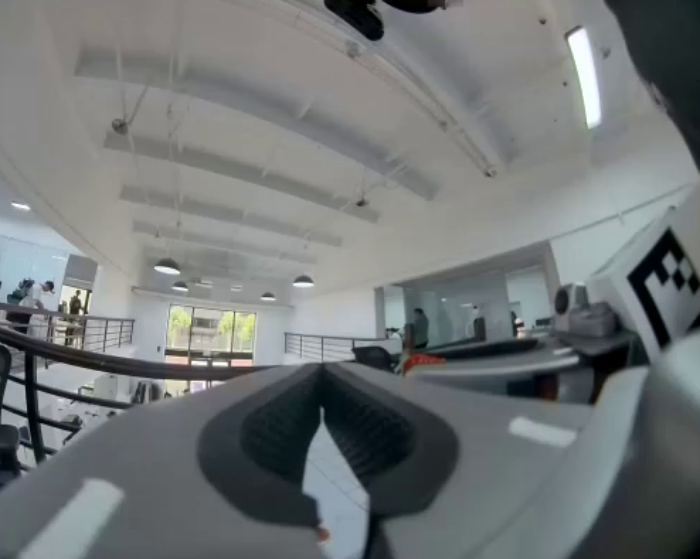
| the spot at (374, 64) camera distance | 1356 millimetres |
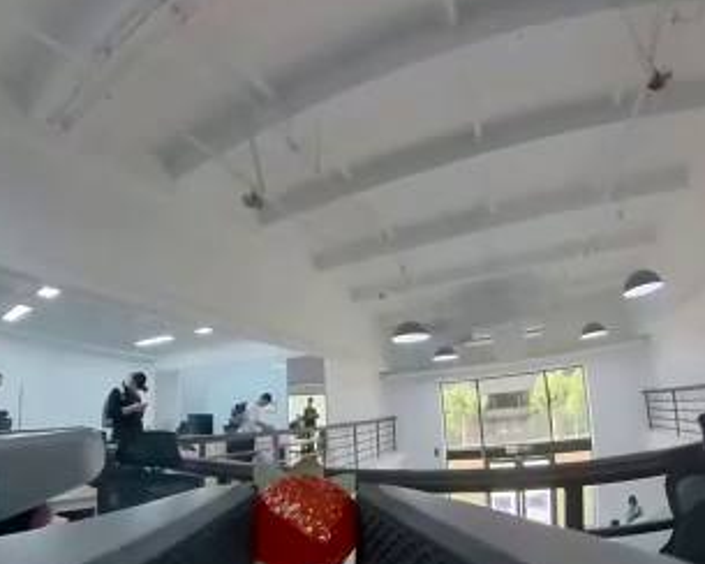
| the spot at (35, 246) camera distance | 1925 millimetres |
